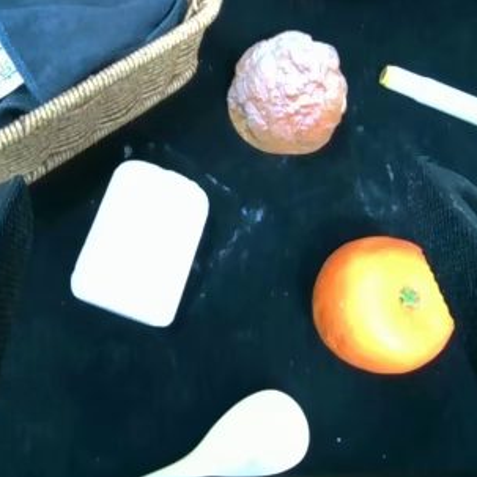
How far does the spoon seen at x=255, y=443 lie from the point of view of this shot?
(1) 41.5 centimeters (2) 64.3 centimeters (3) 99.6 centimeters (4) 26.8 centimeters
(4)
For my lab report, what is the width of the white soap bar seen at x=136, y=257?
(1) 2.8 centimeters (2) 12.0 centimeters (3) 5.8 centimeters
(3)
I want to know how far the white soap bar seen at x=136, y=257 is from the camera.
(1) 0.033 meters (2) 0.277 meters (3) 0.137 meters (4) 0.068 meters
(2)
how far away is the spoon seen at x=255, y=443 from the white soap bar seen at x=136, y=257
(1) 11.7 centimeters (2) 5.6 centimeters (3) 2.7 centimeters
(1)
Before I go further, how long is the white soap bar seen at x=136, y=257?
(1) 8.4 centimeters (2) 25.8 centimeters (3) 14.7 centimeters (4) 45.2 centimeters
(1)
